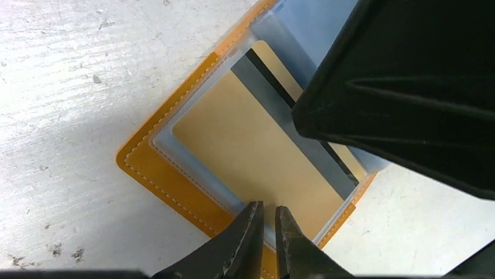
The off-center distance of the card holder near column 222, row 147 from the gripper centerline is 1.9 cm left.
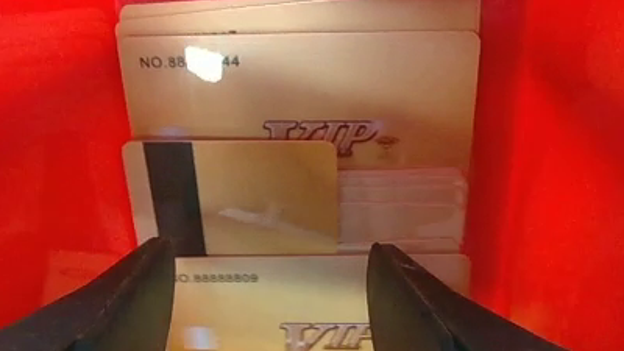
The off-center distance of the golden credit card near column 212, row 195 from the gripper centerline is 1.3 cm left.
